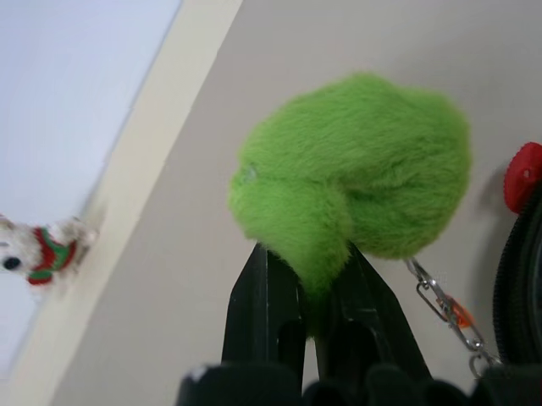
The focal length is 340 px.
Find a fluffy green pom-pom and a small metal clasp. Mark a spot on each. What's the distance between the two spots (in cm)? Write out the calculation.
Fluffy green pom-pom: at (356, 170), depth ≈ 6.9 cm
Small metal clasp: at (449, 316), depth ≈ 12.8 cm
Offset in the image plane ≈ 7.2 cm
Depth offset = 12.8 - 6.9 = 5.9 cm
Straight-line distance = sqrt(offset in the image plane^2 + depth offset^2) = sqrt(7.2^2 + 5.9^2) = 9.3 cm
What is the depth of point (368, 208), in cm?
7.5
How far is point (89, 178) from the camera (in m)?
0.495
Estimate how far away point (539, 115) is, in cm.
12.7
